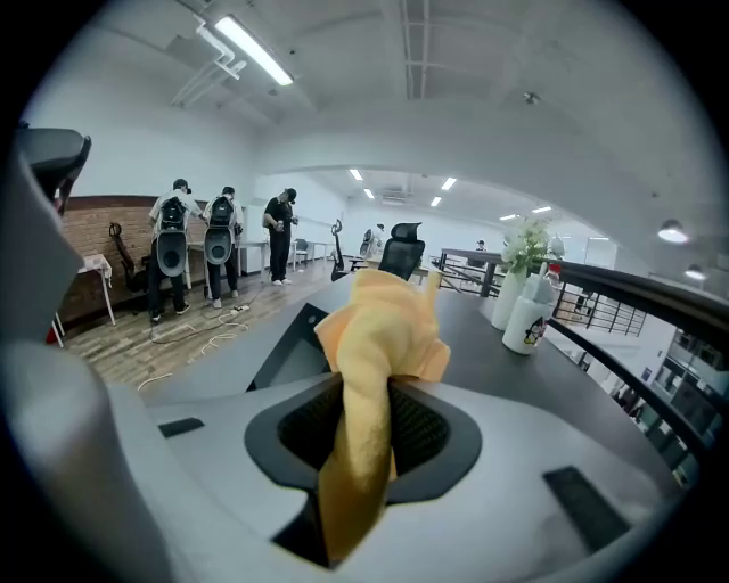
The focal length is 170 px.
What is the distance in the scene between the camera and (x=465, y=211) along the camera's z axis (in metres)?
4.653

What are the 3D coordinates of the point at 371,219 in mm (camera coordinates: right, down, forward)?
(184, -2286, 5407)

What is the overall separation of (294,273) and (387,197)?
3.666 metres

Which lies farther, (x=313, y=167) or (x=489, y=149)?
(x=313, y=167)

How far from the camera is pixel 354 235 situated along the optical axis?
5666mm

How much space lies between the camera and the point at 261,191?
296.7 cm

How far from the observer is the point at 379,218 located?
17.548 feet

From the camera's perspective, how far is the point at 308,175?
13.653ft

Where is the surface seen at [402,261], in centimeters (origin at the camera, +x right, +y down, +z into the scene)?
(29.6, -22.3, 137.1)

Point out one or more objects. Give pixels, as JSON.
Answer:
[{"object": "cloth", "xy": [382, 336]}]

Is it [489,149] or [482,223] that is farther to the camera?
[482,223]

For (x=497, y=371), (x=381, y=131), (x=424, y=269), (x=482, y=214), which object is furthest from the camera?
(x=482, y=214)

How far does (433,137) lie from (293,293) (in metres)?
3.290

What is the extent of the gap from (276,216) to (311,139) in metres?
1.505

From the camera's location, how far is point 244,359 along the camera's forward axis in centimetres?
22.4

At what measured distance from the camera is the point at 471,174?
6.628ft

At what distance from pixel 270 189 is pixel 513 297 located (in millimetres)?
4331

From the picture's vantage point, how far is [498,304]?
44.3 cm
